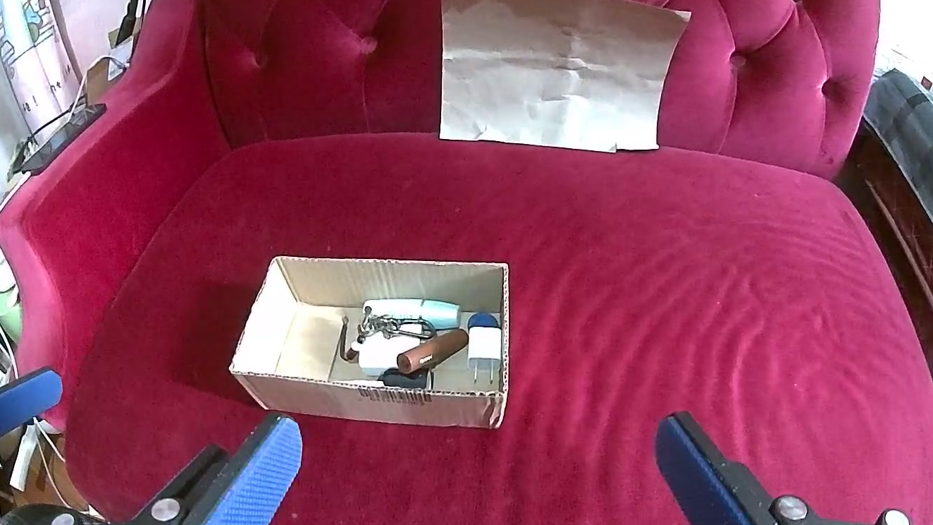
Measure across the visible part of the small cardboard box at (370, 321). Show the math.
Physical size: about 13.3 cm
Edge pixels: (367, 420), (373, 260)
Size in pixels = sqrt((373 - 367)^2 + (420 - 260)^2) = 160 px
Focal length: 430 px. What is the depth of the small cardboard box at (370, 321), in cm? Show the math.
Distance = focal length * physical size / size in pixels = 430 * 13.3 / 160 = 35.7 cm
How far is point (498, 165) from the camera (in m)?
0.533
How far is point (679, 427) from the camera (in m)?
0.098
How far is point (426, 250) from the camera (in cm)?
44.9
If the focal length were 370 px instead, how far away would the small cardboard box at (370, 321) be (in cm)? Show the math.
Distance = focal length * physical size / size in pixels = 370 * 13.3 / 160 = 30.8 cm
